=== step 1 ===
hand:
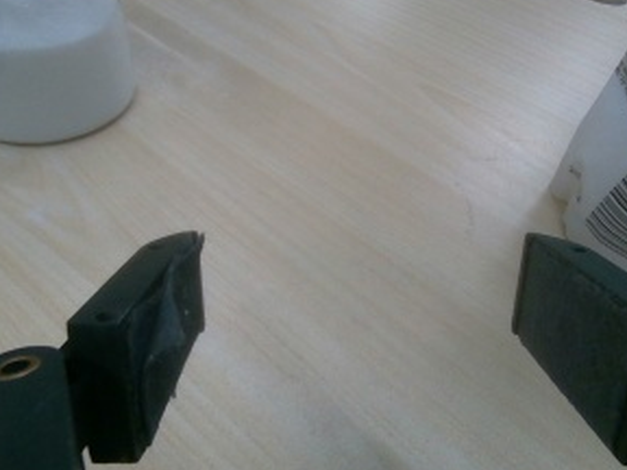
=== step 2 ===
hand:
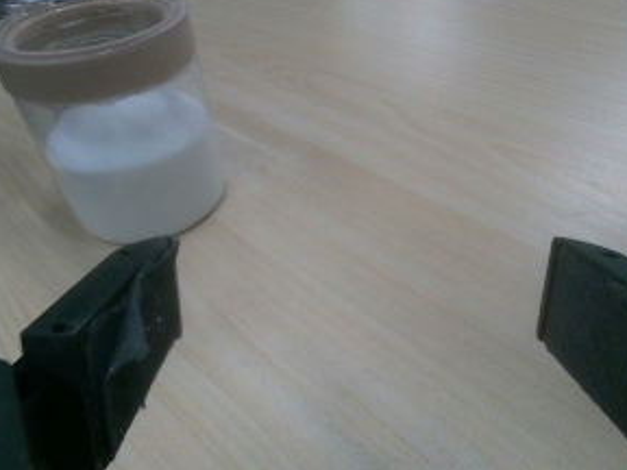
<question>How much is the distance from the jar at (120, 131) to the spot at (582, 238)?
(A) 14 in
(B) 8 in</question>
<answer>B</answer>
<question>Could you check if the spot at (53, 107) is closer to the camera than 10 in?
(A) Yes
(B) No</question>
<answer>A</answer>
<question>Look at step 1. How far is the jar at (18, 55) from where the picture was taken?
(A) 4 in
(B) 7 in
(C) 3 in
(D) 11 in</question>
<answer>B</answer>
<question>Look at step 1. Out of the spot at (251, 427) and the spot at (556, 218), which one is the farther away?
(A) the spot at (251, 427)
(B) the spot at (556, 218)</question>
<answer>B</answer>
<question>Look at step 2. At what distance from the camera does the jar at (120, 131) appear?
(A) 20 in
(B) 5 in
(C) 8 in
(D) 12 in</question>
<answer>C</answer>
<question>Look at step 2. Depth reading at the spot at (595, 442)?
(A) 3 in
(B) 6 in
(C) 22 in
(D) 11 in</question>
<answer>B</answer>
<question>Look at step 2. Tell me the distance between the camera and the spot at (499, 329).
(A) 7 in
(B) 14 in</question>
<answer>A</answer>
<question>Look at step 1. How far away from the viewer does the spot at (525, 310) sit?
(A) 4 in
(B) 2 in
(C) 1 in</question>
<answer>A</answer>
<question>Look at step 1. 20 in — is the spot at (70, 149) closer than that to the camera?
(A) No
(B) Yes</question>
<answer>B</answer>
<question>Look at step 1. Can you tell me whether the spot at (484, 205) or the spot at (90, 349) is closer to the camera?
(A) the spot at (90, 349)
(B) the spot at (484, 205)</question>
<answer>A</answer>
